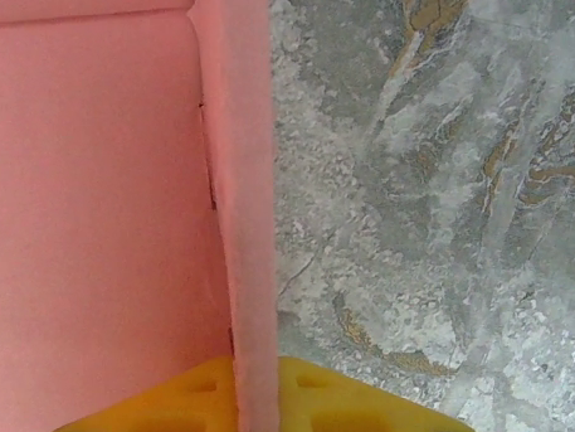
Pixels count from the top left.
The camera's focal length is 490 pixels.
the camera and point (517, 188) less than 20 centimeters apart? yep
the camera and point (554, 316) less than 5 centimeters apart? nope
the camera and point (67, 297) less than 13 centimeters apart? yep
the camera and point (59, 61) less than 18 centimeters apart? yep
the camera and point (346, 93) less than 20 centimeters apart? yep
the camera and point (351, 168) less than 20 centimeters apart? yep
